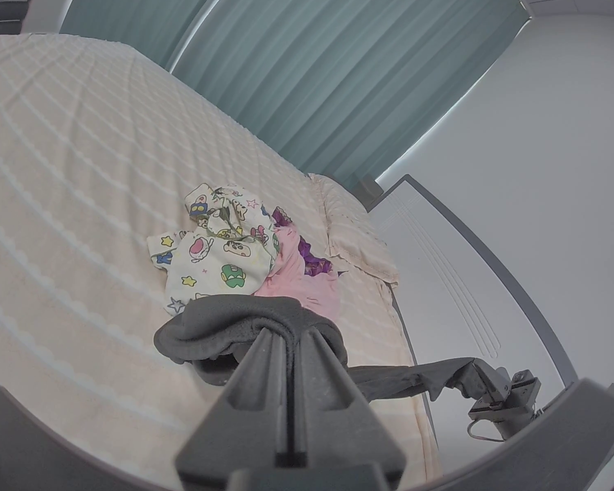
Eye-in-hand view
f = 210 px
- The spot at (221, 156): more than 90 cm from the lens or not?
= No
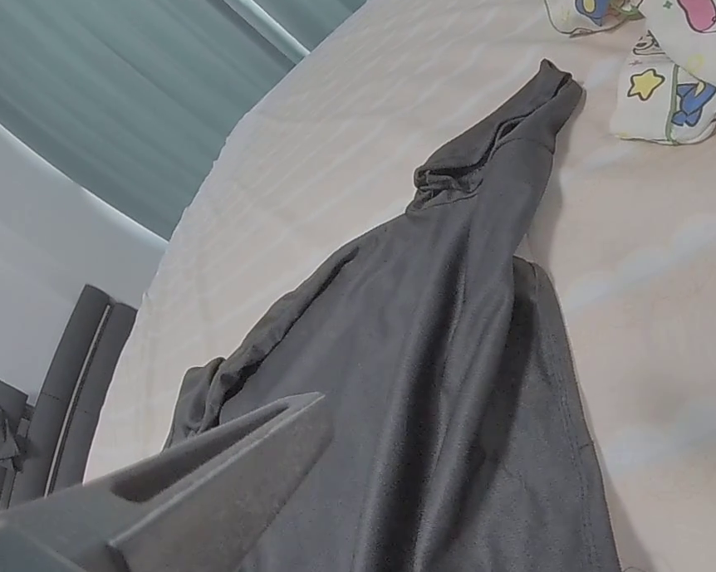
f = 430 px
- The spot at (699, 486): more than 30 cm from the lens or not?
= No
